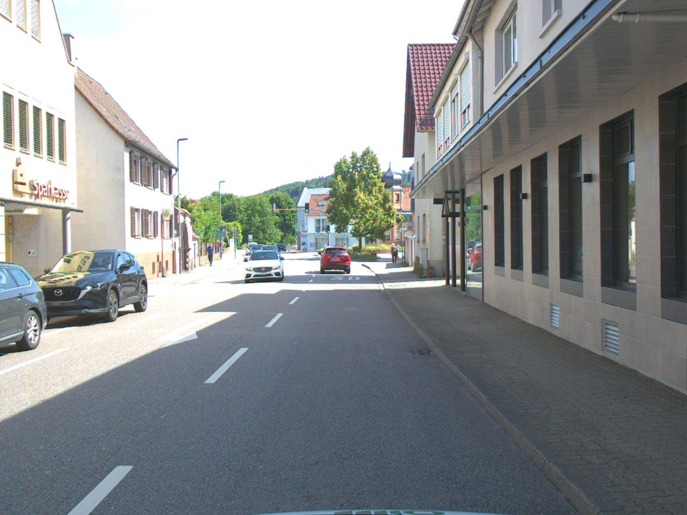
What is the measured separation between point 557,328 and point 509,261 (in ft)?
12.7

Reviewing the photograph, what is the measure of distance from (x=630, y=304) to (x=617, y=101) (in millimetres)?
2330

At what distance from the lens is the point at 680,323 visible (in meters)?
6.74

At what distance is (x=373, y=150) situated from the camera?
74.9m

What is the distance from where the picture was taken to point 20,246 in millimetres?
33053

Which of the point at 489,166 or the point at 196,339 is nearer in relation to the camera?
the point at 196,339

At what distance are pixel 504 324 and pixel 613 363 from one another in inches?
179

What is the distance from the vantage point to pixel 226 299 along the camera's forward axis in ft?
72.1

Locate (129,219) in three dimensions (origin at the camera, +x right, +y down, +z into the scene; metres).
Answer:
(-10.29, -1.71, 33.45)

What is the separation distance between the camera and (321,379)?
829 centimetres

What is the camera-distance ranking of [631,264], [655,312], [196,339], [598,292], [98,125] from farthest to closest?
[98,125] → [196,339] → [598,292] → [631,264] → [655,312]

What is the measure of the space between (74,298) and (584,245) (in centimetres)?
1148

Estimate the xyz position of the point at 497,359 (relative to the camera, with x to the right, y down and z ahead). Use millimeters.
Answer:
(2052, 1291, 9209)

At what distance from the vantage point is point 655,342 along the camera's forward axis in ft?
24.1

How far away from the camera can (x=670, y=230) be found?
7.49 meters

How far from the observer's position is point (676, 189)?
7472mm

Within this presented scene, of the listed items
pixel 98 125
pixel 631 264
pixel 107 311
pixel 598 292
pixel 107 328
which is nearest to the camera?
pixel 631 264

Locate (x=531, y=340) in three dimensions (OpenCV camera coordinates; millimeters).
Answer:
(2871, 1199, 10535)

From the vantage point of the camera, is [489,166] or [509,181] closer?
[509,181]

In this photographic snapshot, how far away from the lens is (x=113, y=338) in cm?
1256

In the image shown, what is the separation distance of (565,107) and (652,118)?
1449 millimetres

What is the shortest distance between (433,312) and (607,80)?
9286mm
